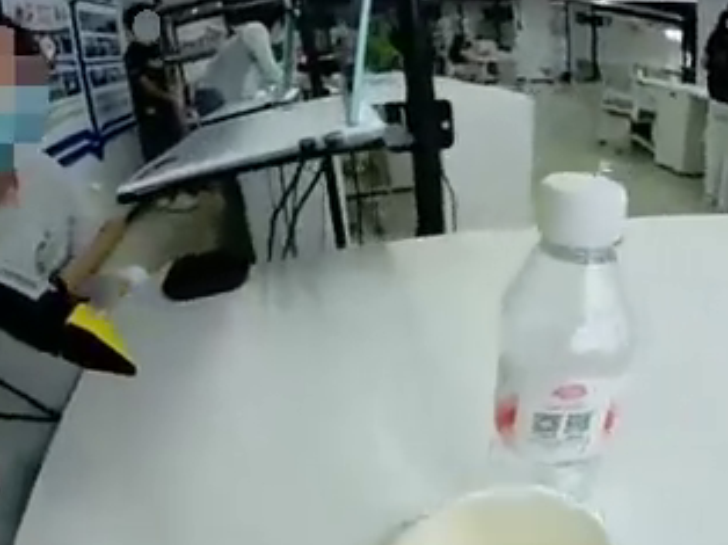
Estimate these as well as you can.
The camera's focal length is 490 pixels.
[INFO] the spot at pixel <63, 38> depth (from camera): 100.0 inches
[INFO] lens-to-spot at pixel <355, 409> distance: 12.7 inches
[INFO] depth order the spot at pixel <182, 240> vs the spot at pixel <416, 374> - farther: The spot at pixel <182, 240>
